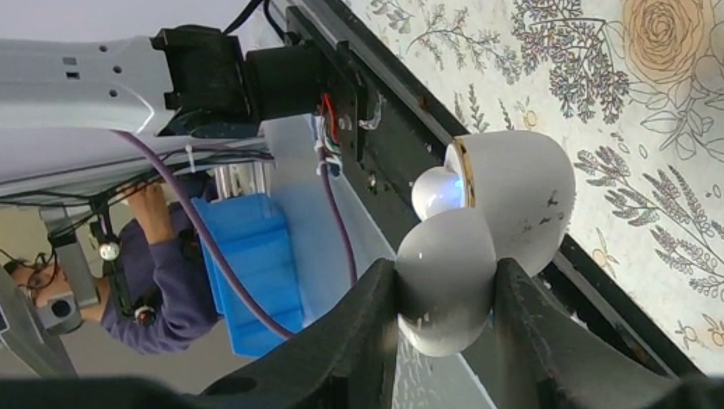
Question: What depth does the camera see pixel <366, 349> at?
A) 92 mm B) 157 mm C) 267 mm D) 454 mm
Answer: A

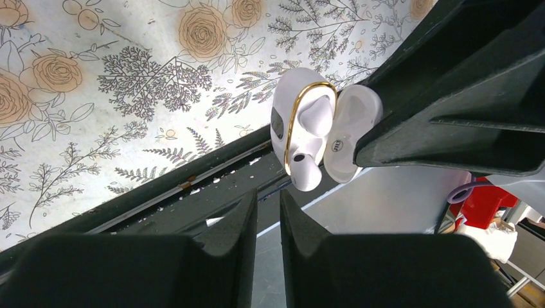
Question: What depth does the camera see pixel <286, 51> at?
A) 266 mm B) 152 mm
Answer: A

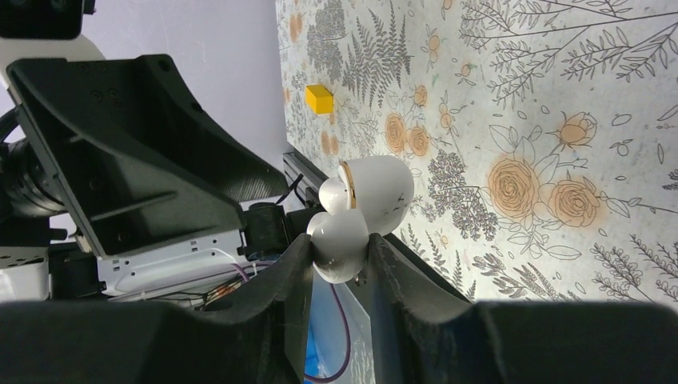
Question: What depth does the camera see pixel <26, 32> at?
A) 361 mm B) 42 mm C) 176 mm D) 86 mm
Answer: C

